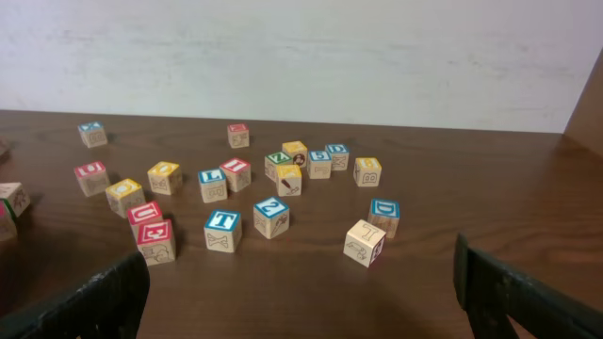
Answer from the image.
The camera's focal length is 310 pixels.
Q: Given the gripper's current pointing direction, how far ahead of the fingertips is the blue-faced cube at (x=383, y=216), in mm? Digits only.
A: 212
Q: Please estimate how far the ball block at (x=222, y=225) lies ahead of the gripper tips along its pointing axis. Report lengths in mm. Digits only.
A: 184
Q: Lateral shift needed to align the end effector with the ball block at (x=222, y=225), in mm?
A: left: 78
Q: Where is the blue-faced cube at (x=383, y=216) left-right relative to the gripper fingers, and how far, in mm?
A: right: 92
